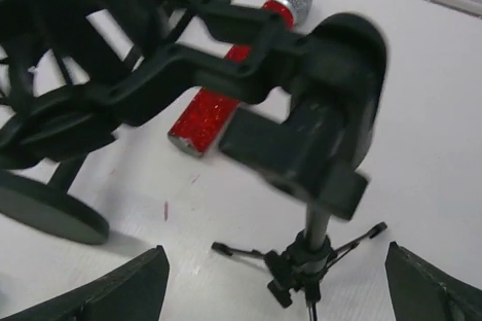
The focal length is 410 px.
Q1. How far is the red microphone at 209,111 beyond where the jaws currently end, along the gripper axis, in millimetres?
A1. 241 millimetres

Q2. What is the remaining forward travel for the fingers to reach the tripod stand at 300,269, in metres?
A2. 0.039 metres

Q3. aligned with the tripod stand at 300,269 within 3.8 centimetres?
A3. no

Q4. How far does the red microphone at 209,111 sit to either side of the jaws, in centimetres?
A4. left 7.3 centimetres

